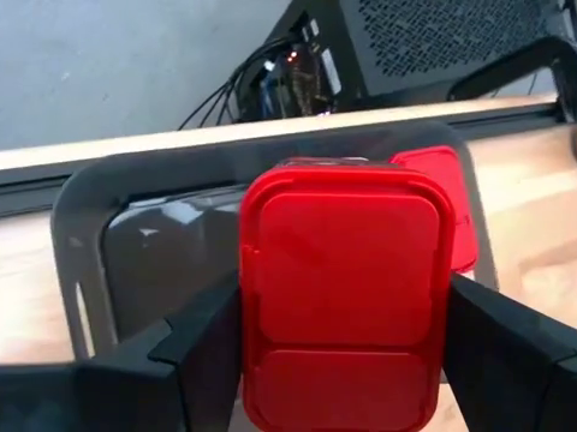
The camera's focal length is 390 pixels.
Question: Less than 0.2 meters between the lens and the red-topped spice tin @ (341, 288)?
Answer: yes

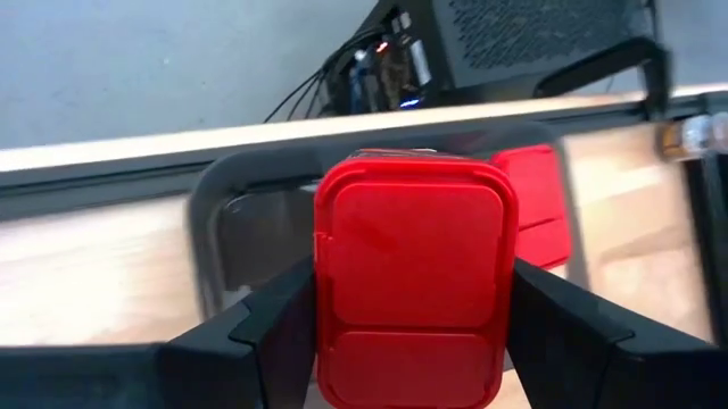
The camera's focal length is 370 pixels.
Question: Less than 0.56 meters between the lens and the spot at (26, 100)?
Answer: no

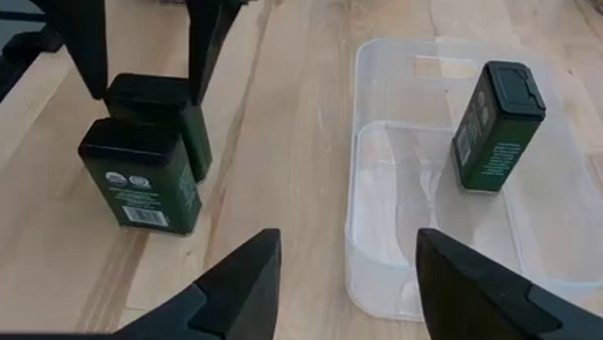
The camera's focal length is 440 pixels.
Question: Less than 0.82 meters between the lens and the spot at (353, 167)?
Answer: yes

